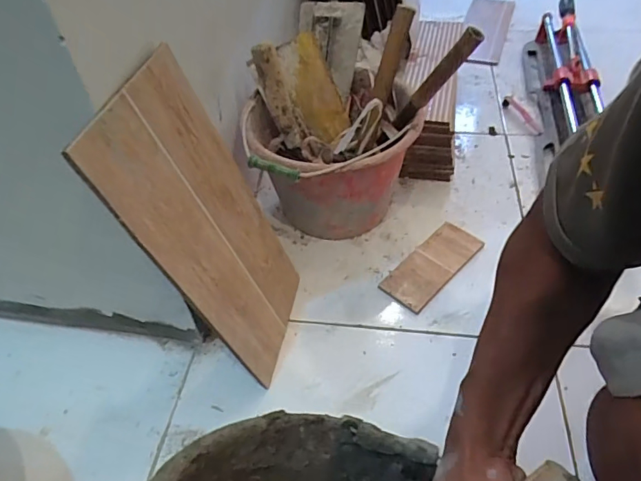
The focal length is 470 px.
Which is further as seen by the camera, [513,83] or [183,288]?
[513,83]

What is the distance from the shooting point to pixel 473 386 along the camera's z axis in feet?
1.17

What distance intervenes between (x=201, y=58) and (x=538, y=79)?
83.1 cm

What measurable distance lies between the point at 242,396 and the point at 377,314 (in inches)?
8.92

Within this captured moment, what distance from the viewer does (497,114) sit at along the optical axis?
1043mm

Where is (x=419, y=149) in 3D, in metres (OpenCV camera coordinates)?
(0.180, -0.166, 0.848)

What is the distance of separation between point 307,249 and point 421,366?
0.885ft

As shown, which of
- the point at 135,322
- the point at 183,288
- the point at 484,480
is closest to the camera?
the point at 484,480

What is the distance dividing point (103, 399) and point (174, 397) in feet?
0.32

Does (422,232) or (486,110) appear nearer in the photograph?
(422,232)

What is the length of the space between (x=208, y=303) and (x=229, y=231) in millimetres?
97

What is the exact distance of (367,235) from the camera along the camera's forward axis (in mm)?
804

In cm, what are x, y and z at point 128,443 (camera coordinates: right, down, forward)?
(-24.4, 25.8, 59.4)

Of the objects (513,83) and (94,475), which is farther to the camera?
(513,83)

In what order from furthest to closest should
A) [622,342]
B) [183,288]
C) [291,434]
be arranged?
1. [183,288]
2. [291,434]
3. [622,342]

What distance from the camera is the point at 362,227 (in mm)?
790

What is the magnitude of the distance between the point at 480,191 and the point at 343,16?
399 mm

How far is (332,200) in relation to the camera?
70.3 cm

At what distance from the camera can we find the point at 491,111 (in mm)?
1053

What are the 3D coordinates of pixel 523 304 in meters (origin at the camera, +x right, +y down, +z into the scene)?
(0.163, 0.052, 0.375)

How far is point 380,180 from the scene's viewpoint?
0.70 metres

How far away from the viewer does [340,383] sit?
2.075 ft

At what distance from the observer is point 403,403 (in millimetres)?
605
